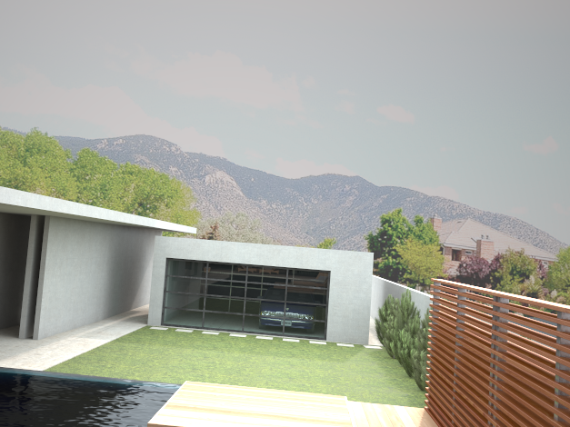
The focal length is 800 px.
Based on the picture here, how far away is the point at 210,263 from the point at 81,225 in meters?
4.74

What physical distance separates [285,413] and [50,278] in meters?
12.4

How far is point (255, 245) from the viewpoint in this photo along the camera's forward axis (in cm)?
2506

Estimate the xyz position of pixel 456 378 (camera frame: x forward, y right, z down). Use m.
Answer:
(9.20, 1.89, 1.82)

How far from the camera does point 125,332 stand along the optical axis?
2248 centimetres

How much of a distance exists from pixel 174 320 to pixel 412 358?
30.5ft

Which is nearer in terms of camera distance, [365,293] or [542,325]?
[542,325]

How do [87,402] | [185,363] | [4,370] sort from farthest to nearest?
1. [185,363]
2. [4,370]
3. [87,402]

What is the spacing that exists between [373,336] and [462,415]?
18.7 meters

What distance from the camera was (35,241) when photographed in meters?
19.4

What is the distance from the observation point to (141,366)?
16.5 m

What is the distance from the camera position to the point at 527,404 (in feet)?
20.7

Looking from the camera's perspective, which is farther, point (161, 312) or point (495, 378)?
point (161, 312)

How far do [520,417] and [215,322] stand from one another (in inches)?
747

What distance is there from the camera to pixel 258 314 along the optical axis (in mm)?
25105

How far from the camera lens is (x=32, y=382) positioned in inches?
414

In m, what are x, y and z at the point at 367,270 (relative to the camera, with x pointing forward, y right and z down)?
(24.96, 2.50, 1.72)

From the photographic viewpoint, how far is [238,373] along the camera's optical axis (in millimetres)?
16761

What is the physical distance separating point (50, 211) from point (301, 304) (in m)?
11.6

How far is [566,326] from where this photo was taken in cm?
574

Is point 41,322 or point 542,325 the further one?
point 41,322

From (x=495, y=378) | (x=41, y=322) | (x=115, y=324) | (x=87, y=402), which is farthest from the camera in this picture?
(x=115, y=324)

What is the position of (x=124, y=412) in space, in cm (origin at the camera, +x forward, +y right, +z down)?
(923, -184, 227)
